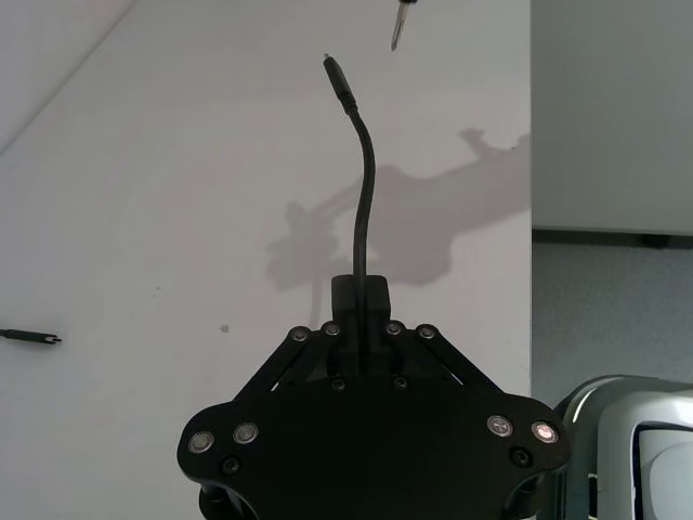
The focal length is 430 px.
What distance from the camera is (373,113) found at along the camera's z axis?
0.369 meters

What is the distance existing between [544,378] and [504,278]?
3.144ft

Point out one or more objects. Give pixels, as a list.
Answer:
- cable (367, 185)

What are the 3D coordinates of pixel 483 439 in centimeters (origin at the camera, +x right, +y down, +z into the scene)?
(3.5, 4.5, 10.8)

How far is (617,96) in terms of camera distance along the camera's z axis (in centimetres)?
84.1

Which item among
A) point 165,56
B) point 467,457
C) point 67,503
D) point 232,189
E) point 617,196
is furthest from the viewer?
point 617,196

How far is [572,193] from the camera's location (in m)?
1.081

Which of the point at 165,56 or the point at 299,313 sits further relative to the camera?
the point at 165,56

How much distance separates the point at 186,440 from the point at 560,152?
106.6 cm

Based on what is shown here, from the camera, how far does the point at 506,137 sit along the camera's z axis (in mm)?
326

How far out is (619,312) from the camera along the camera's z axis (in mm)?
1145

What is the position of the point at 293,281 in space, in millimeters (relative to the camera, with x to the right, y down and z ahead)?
(-34, 13, 285)

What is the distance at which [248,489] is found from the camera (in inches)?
3.90

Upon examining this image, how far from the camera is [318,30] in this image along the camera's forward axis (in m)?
0.486

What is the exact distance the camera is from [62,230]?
367 mm

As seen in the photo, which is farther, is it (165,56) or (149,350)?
(165,56)

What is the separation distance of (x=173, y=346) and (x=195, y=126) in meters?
0.233

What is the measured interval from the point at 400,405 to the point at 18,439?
0.906 ft
